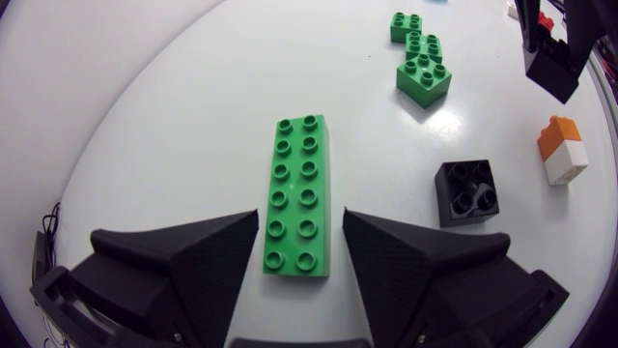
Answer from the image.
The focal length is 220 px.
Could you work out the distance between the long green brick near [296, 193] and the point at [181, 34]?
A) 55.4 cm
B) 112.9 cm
A
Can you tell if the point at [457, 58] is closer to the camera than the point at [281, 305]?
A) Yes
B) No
B
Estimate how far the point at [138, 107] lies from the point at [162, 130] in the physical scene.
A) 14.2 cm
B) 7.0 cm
A
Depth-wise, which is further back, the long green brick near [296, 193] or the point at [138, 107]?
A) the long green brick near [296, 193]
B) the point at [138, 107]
B
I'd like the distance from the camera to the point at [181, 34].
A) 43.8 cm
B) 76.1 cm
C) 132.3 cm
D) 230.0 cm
A
